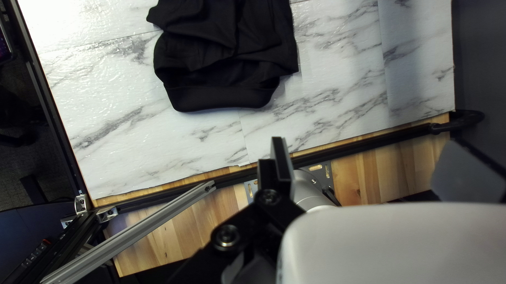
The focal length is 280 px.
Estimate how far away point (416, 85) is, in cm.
58.0
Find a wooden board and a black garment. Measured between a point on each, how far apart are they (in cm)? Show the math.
Wooden board: at (380, 175), depth ≈ 61.1 cm
Black garment: at (225, 48), depth ≈ 48.0 cm
Difference in the image plane ≈ 40.4 cm
Depth difference = 61.1 - 48.0 = 13.1 cm
Straight-line distance = √(difference in the image plane² + depth difference²) = √(40.4² + 13.1²) = 42.5 cm
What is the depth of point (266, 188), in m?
0.110
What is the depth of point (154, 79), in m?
0.496
